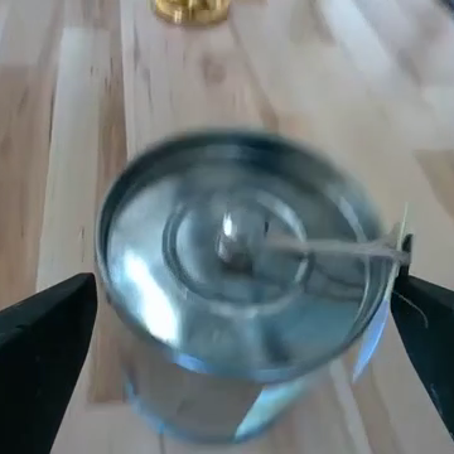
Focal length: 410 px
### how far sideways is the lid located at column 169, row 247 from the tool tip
Left by 2.0 cm.

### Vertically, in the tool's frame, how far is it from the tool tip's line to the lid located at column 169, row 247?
Up by 1.7 cm.

